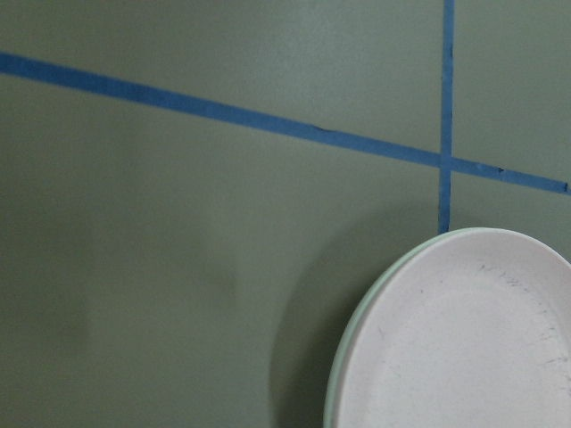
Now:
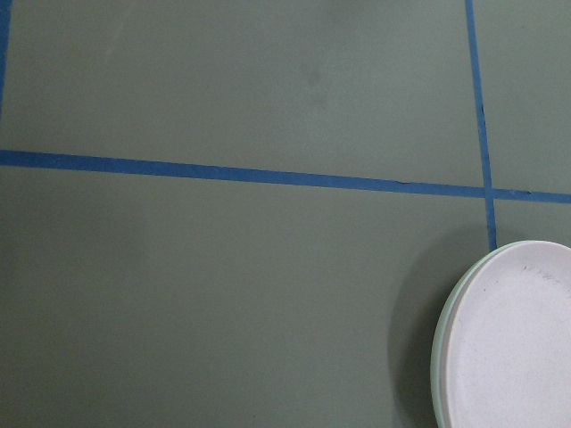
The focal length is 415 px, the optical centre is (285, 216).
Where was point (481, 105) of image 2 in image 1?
[449, 46]
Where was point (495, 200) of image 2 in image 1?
[454, 173]
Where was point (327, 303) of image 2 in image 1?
[181, 288]
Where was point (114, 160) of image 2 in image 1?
out of view
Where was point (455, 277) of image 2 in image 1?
[384, 270]
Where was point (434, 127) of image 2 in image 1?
[379, 61]
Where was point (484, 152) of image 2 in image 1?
[445, 108]
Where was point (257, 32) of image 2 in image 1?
out of view
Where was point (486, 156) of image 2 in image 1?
[448, 113]
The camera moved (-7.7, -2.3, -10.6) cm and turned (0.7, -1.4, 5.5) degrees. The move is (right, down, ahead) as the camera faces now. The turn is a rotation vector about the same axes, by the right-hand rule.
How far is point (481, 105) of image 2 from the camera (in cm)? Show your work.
Match in image 1: (449, 46)
Lens distortion: small
With the camera's turn undone = (449, 46) rotated by (-0.7, 1.4, -5.5) degrees = (443, 35)
Disparity in y = 35 − 105 = -70 px
Pixels from centre = 35 − 216 = -181 px
Depth = (focal length × move down − pixels from centre × move ahead) / disparity = (415 × (-2.3) − (-181) × (-10.6)) / (-70) = (-954.5 − 1918.6) / (-70) = -2873.1 / (-70) = 41.0 cm
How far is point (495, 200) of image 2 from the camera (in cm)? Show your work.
Match in image 1: (454, 173)
Lens distortion: small
With the camera's turn undone = (454, 173) rotated by (-0.7, 1.4, -5.5) degrees = (461, 161)
Disparity in y = 161 − 200 = -39 px
Pixels from centre = 161 − 216 = -55 px
Depth = (focal length × move down − pixels from centre × move ahead) / disparity = (415 × (-2.3) − (-55) × (-10.6)) / (-39) = (-954.5 − 583) / (-39) = -1537.5 / (-39) = 39.4 cm
